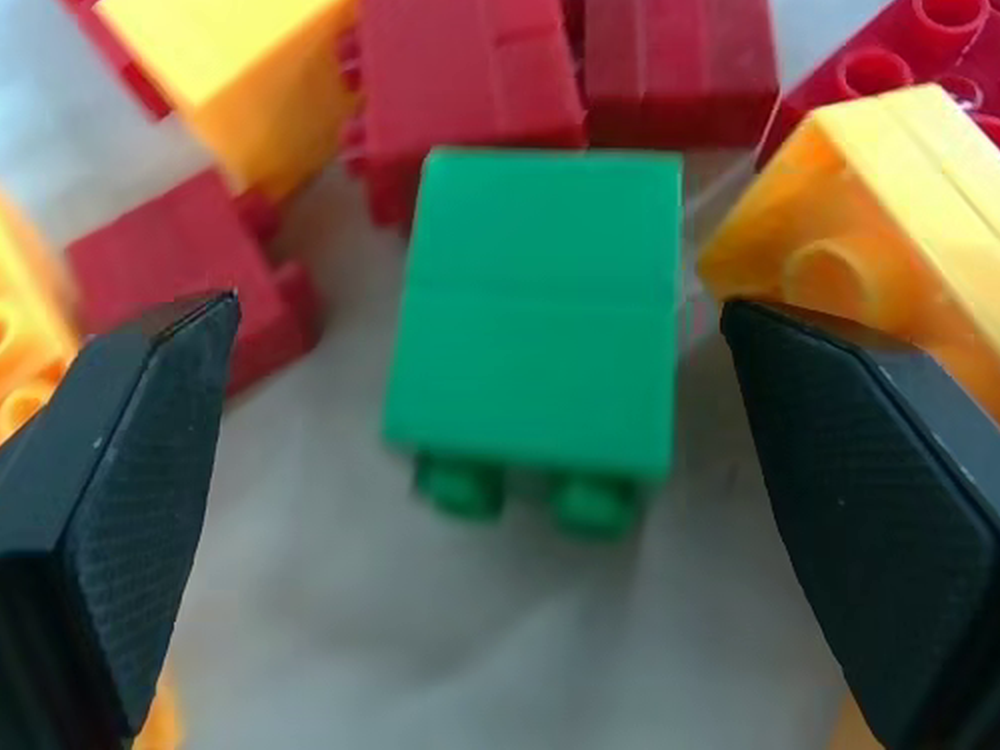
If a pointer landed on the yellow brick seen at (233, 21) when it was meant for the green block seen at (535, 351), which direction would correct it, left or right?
right
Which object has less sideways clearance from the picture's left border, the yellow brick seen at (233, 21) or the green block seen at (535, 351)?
the yellow brick
